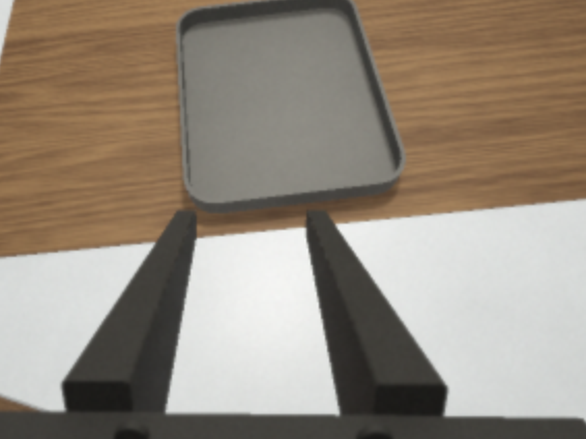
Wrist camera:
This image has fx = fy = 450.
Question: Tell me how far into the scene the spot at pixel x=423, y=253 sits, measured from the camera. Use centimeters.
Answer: 37.8 cm.

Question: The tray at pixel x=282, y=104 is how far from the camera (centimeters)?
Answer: 41.9 cm.

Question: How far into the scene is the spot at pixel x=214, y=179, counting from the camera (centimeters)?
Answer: 38.7 cm.

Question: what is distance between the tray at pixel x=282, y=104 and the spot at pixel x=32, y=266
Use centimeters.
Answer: 25.9 cm.

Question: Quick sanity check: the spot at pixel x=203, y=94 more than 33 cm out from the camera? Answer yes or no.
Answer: Yes.

